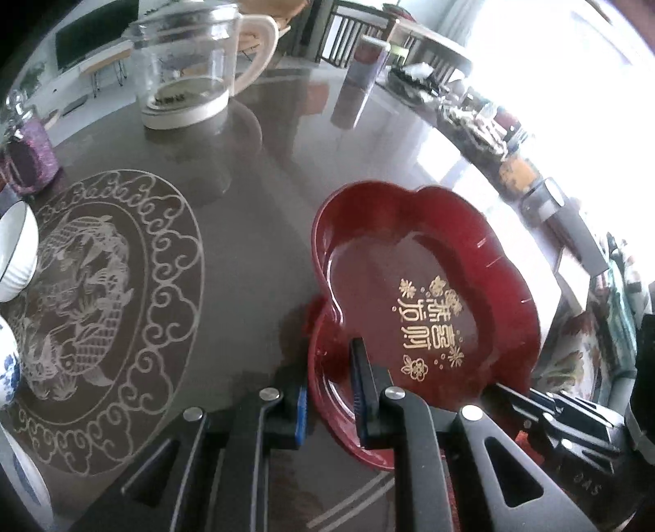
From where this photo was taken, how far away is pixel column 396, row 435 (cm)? 6.4 cm.
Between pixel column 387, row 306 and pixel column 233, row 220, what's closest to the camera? Pixel column 387, row 306.
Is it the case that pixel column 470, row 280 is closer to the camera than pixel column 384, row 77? Yes.
